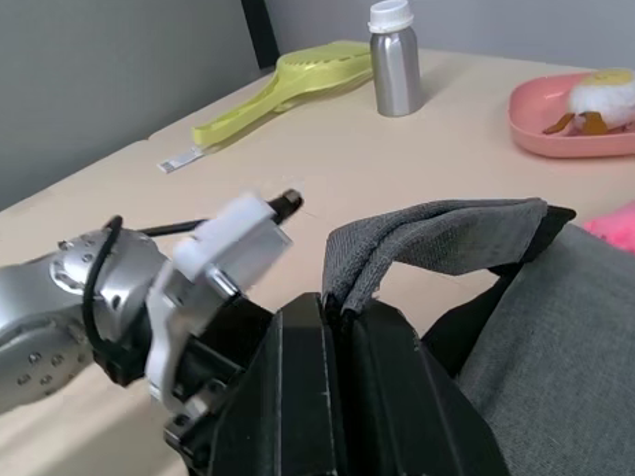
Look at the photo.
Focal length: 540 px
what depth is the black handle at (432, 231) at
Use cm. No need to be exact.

10 centimeters, roughly.

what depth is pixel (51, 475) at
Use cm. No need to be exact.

30 centimeters, roughly.

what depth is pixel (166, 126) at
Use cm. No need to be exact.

78 centimeters, roughly.

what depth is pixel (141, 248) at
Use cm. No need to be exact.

26 centimeters, roughly.

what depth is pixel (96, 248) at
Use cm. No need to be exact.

25 centimeters, roughly.

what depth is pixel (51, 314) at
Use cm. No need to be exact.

23 centimeters, roughly.

